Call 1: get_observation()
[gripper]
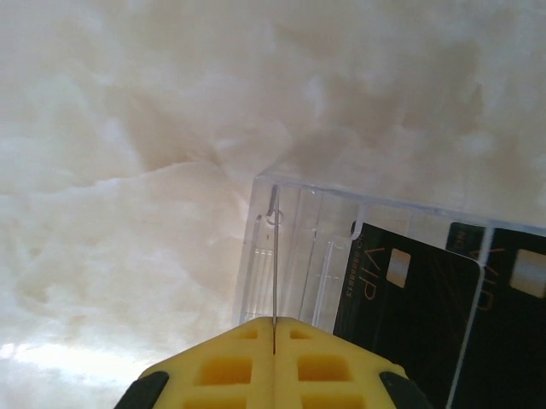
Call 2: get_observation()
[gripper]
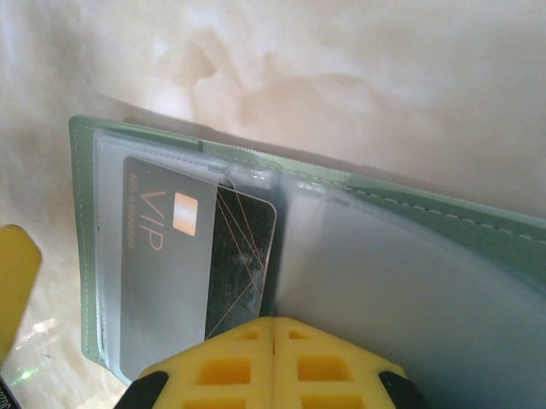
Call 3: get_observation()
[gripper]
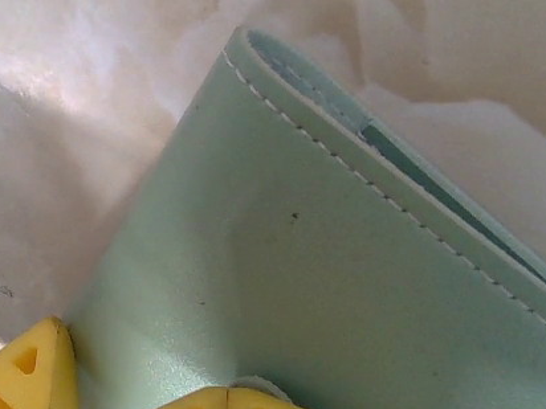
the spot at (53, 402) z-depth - 4in
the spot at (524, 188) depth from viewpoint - 3in
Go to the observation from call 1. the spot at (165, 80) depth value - 6in
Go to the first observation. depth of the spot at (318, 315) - 6in
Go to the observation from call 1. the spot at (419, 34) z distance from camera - 6in
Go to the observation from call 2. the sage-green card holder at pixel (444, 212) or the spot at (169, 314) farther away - The spot at (169, 314)
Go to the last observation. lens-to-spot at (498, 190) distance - 3in
